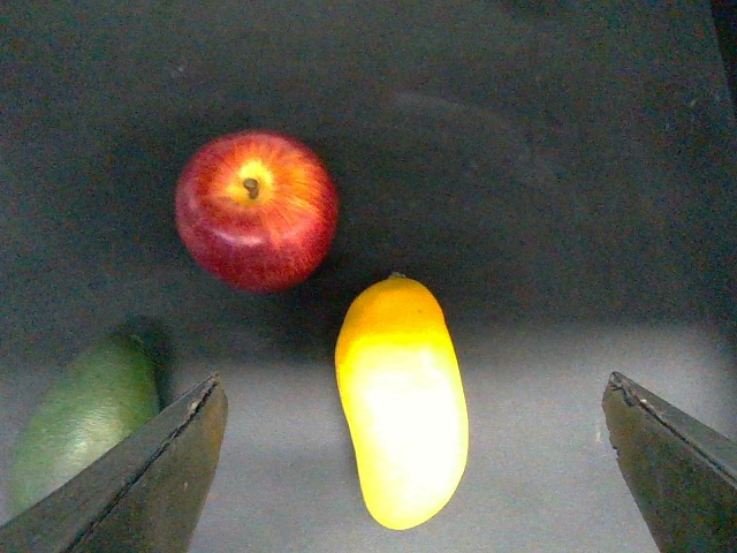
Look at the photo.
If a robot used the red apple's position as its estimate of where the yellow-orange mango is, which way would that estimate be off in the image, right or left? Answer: Left.
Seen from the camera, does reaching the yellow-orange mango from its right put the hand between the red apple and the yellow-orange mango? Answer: No.
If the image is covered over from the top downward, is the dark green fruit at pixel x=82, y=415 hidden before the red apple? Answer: No.
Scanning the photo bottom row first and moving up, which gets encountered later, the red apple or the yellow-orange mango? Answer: The red apple.
